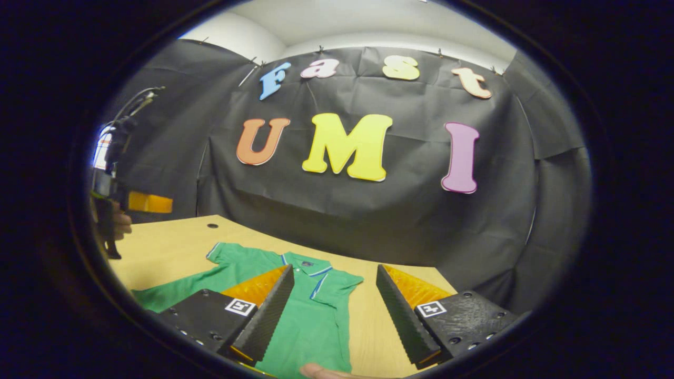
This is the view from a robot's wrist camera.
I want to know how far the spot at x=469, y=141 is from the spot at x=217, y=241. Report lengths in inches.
42.7 inches
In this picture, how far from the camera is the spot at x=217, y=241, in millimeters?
512 millimeters
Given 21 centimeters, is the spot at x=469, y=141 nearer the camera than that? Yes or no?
no
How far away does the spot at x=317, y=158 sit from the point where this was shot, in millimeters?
678 millimeters
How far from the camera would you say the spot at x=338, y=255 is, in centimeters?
64.3 centimeters
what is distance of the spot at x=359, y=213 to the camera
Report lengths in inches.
24.3 inches
